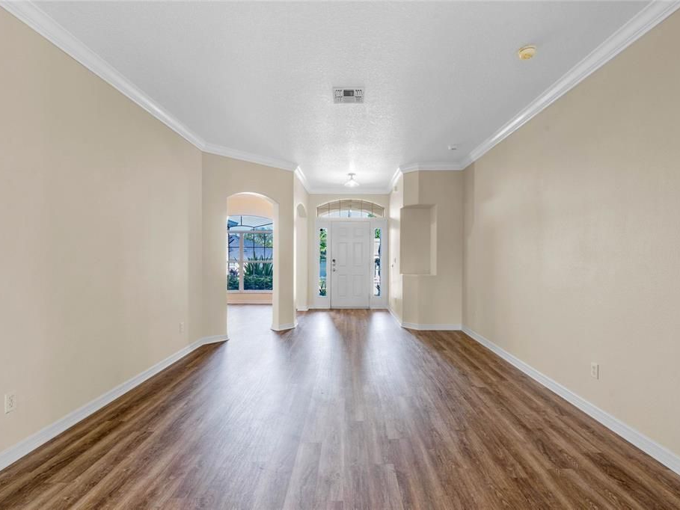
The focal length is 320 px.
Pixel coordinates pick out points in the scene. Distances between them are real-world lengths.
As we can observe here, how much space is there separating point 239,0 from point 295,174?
3.75m

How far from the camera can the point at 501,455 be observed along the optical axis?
2038 mm

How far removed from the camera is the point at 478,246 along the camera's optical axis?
474cm

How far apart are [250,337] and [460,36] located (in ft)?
15.0

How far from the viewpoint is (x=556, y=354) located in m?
2.92

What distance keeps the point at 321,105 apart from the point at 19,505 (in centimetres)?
356

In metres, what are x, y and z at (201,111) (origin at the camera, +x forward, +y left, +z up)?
(3.56, 1.49, 1.56)

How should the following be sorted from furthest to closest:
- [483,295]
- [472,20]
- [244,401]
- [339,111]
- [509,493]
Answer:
[483,295], [339,111], [244,401], [472,20], [509,493]

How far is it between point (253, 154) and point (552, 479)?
4.98 meters

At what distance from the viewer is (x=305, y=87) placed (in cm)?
299

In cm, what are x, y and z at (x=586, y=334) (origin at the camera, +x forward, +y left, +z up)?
(255, -201, -65)

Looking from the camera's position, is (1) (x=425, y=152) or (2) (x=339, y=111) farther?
(1) (x=425, y=152)

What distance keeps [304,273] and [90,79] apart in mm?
5389

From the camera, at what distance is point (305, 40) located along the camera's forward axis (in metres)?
2.33

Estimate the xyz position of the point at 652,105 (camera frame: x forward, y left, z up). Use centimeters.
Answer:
(202, -203, 97)

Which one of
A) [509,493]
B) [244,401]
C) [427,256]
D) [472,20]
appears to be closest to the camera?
[509,493]

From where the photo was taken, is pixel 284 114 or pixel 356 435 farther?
pixel 284 114

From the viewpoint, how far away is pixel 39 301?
2.23 metres

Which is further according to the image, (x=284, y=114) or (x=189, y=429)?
(x=284, y=114)

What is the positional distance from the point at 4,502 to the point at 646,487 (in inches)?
134

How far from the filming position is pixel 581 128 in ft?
8.65

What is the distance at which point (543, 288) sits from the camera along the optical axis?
3.14 m

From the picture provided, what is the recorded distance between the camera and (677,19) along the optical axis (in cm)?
186
